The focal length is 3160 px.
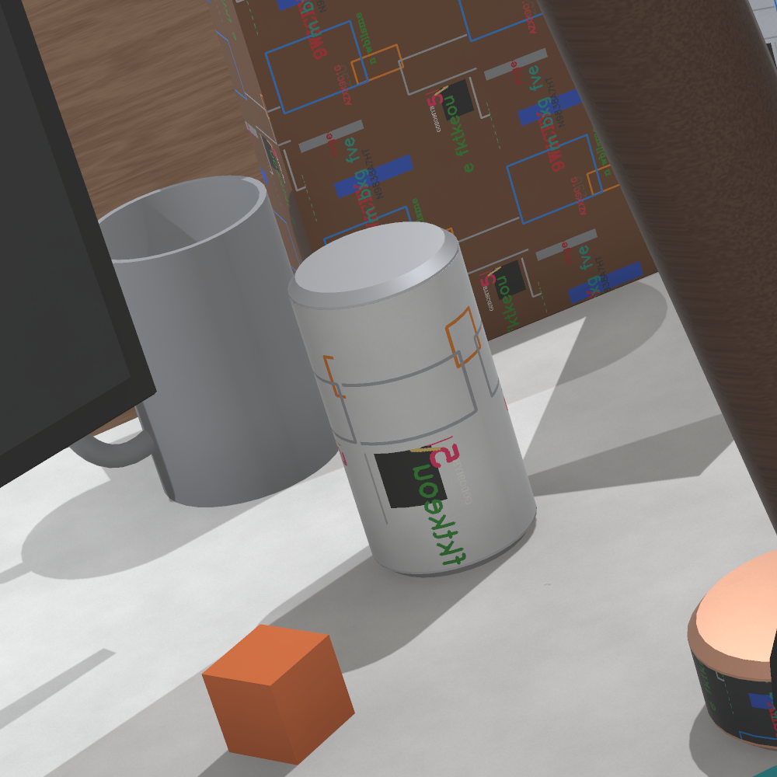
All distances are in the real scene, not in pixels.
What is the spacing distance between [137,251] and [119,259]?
0.035ft

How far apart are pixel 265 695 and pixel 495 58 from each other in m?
0.36

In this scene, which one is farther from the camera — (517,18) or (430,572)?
(517,18)

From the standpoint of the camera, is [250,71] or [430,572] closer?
[430,572]

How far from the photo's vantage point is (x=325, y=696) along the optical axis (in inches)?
43.68

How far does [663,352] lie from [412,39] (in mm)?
168

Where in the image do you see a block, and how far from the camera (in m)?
[278,694], 1.091 m

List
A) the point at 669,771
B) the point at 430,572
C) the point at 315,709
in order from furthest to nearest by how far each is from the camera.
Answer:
the point at 430,572, the point at 315,709, the point at 669,771

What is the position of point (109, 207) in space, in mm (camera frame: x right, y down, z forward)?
(-285, -185, 3238)

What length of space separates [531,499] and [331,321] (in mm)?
115

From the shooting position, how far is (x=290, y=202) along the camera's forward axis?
4.404 feet

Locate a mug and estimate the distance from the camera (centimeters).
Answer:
[214, 346], 127.5 centimeters

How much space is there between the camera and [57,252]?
1166mm

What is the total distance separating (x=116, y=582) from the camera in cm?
127.0

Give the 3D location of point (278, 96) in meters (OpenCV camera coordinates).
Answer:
(-0.046, -0.121, 1.314)

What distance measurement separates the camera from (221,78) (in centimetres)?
324.3

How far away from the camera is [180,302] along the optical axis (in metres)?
1.27

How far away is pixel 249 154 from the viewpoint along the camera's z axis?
3.28 meters

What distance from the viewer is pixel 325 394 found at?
1180 millimetres
